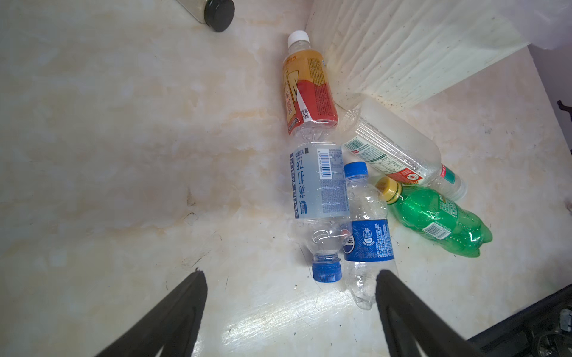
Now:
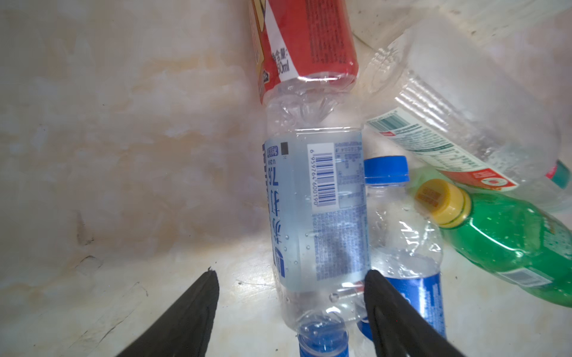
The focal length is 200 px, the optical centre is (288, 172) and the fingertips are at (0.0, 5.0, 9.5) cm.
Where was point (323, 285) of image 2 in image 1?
[326, 216]
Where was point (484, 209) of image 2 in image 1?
[408, 192]
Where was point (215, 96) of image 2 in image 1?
[263, 130]
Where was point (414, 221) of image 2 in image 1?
[372, 194]
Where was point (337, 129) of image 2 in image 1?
[330, 143]
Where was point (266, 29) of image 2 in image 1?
[297, 100]
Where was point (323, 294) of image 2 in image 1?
[326, 221]
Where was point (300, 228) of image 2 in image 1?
[314, 186]
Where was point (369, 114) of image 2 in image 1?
[344, 140]
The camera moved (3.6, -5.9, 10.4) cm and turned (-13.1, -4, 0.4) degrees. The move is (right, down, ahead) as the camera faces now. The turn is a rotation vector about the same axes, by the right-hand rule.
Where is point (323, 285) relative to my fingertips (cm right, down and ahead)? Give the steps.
Match in image 1: (326, 216)
Lens distortion: small
Without the rotation = (326, 216) rotated by (13.1, 4, -0.4) degrees = (340, 170)
Parallax in y = 170 - 285 = -115 px
Pixels from centre = 170 - 172 = -2 px
Depth = (focal length * move down - pixels from centre * move ahead) / parallax = (200 * (-5.9) - (-2) * 10.4) / (-115) = (-1180 - (-20.8)) / (-115) = -1159.2 / (-115) = 10.1 cm
Right of the camera ~ 1.8 cm
Down from the camera ~ 5.4 cm
From the fingertips = (right, down, depth) - fingertips = (1.8, 5.4, 10.1) - (0.0, 5.0, 9.5) = (1.8, 0.4, 0.6) cm
If I closed now, would that point be between the fingertips? yes
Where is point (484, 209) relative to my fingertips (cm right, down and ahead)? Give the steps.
Match in image 1: (408, 192)
Lens distortion: small
Without the rotation = (408, 192) rotated by (13.1, 4, -0.4) degrees = (428, 145)
Parallax in y = 145 - 209 = -64 px
Pixels from centre = 145 - 172 = -27 px
Depth = (focal length * move down - pixels from centre * move ahead) / parallax = (200 * (-5.9) - (-27) * 10.4) / (-64) = (-1180 - (-280.8)) / (-64) = -899.2 / (-64) = 14.1 cm
Right of the camera = (x - centre x) * depth / focal length = (484 - 288) * 14.1 / 200 = 13.8 cm
Down from the camera = (y - centre y) * depth / focal length = (209 - 172) * 14.1 / 200 = 2.6 cm
From the fingertips = (right, down, depth) - fingertips = (13.8, 2.6, 14.1) - (0.0, 5.0, 9.5) = (13.8, -2.4, 4.6) cm
If I closed now, would that point be between the fingertips? no
